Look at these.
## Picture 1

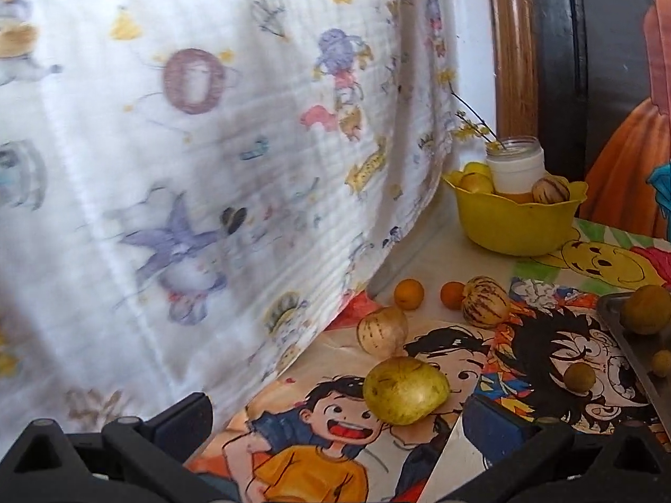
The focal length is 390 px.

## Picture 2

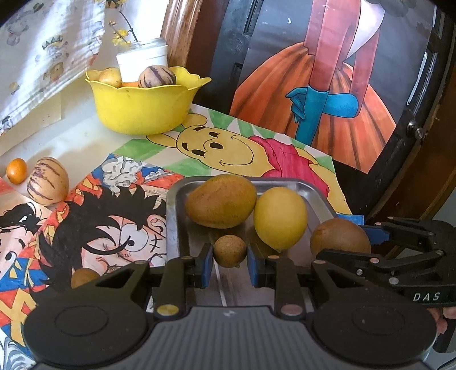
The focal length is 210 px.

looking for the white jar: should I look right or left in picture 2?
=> left
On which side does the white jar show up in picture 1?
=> right
